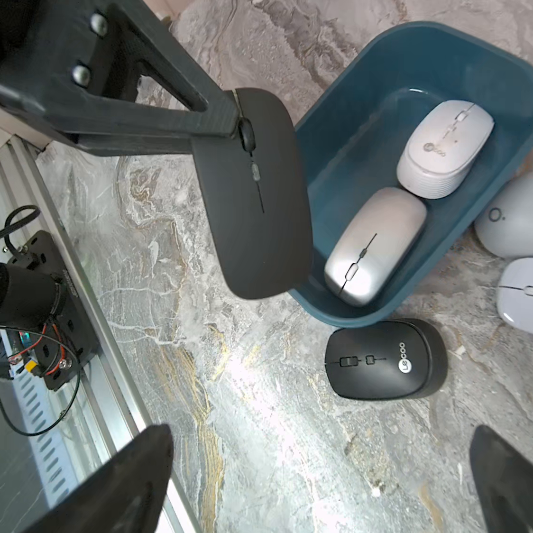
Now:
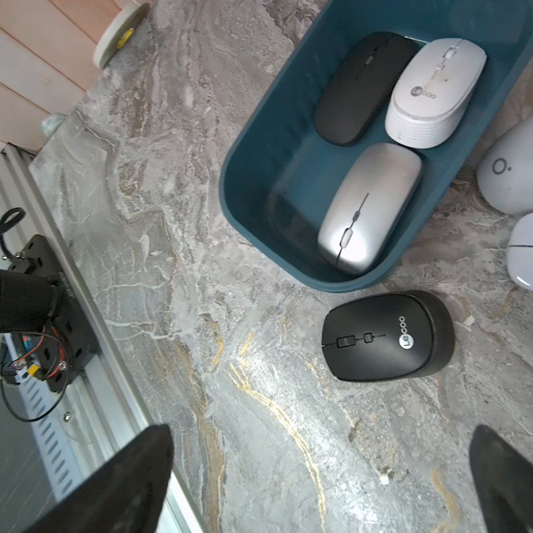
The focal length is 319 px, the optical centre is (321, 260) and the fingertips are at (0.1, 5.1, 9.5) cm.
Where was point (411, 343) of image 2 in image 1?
[409, 368]
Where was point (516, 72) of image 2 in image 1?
[526, 148]
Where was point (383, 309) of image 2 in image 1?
[385, 334]
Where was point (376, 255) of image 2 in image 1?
[378, 291]
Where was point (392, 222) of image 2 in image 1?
[396, 263]
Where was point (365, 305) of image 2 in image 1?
[368, 330]
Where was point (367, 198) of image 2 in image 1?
[375, 238]
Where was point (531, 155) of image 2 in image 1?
[523, 209]
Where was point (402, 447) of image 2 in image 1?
[394, 462]
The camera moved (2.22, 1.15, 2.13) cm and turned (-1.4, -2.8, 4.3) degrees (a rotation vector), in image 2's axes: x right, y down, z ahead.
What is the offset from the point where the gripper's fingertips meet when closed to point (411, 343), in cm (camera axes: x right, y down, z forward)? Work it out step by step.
Match in image 1: (409, 368)
Lens distortion: small
Without the rotation = (409, 368) rotated by (1.4, 2.8, -4.3) degrees = (433, 353)
Disparity in x = 433 − 411 = 22 px
Pixels from centre = 433 − 321 = 112 px
Depth = (focal length × move right − pixels from centre × move ahead) / disparity = (319 × 2.22 − 112 × 2.13) / 22 = (708.18 − 238.56) / 22 = 469.62 / 22 = 21.3 cm
Right of the camera ≈ 6.0 cm
Down from the camera ≈ 5.2 cm
Offset = (right, down, depth) − fingertips = (6.0, 5.2, 21.3) − (0.1, 5.1, 9.5) = (5.9, 0.1, 11.8) cm
Would closing now pinch that exact spot? no
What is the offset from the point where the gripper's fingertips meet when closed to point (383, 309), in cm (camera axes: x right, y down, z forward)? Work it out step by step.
Match in image 1: (385, 334)
Lens distortion: small
Without the rotation = (385, 334) rotated by (1.4, 2.8, -4.3) degrees = (406, 321)
Disparity in x = 406 − 383 = 23 px
Pixels from centre = 406 − 321 = 85 px
Depth = (focal length × move right − pixels from centre × move ahead) / disparity = (319 × 2.22 − 85 × 2.13) / 23 = (708.18 − 181.05) / 23 = 527.13 / 23 = 22.9 cm
Right of the camera ≈ 4.4 cm
Down from the camera ≈ 3.3 cm
Offset = (right, down, depth) − fingertips = (4.4, 3.3, 22.9) − (0.1, 5.1, 9.5) = (4.3, -1.8, 13.4) cm
Would closing now pinch that exact spot? no
